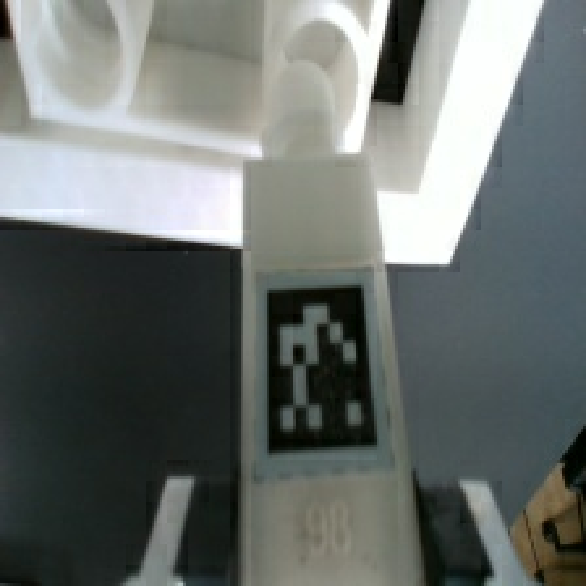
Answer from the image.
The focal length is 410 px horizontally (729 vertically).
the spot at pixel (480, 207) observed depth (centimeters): 19
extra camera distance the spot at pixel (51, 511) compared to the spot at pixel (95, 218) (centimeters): 15
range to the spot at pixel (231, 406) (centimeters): 25
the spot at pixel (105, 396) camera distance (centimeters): 24
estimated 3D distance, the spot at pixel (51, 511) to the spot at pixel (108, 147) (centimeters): 23
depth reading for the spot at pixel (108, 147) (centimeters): 13
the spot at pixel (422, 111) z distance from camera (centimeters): 14
